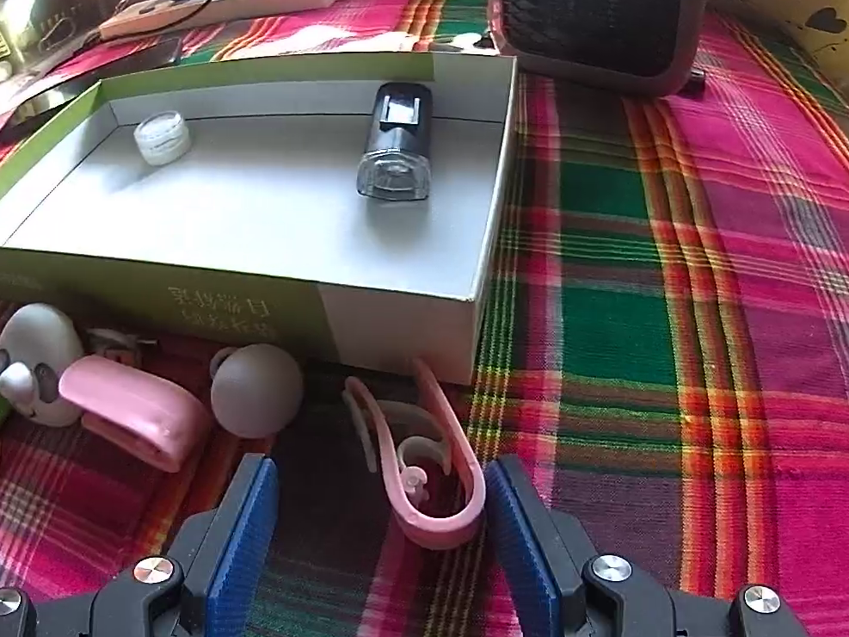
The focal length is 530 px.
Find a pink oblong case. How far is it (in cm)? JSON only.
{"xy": [135, 410], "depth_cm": 12.9}
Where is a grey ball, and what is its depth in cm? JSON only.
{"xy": [256, 389], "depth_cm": 13.1}
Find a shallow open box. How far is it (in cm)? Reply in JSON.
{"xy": [405, 321], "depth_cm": 13.0}
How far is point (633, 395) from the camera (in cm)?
13.9
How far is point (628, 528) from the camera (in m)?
0.116
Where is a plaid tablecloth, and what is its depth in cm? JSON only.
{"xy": [766, 291], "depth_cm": 15.4}
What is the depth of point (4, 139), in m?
0.320
